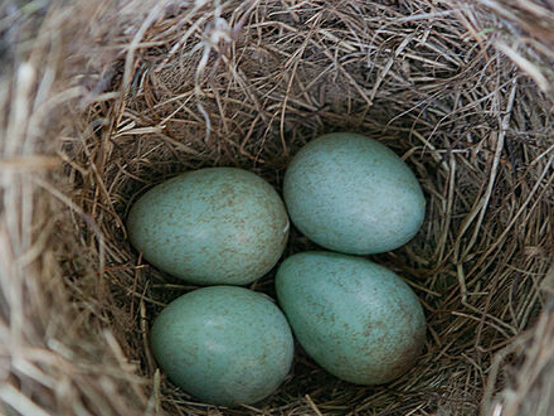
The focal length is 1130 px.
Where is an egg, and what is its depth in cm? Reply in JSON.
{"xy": [210, 226], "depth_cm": 20.2}
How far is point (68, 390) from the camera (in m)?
0.155
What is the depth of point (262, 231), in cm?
20.7
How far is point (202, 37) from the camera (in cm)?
18.9
